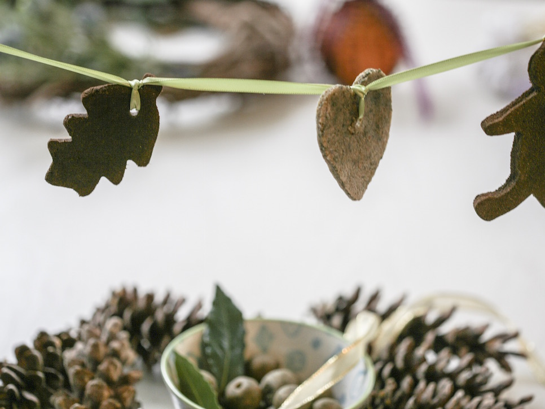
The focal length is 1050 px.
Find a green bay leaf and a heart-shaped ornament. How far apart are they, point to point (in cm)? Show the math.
Green bay leaf: at (223, 339), depth ≈ 54.3 cm
Heart-shaped ornament: at (354, 132), depth ≈ 44.1 cm
Gap across the image ≈ 11.8 cm
Depth gap = 54.3 - 44.1 = 10.2 cm
Distance = √(gap across the image² + depth gap²) = √(11.8² + 10.2²) = 15.6 cm
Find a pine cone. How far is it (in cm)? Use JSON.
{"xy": [148, 320], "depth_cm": 58.4}
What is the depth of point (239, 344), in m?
0.547
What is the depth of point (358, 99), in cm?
44.0
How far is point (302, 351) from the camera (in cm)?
56.3
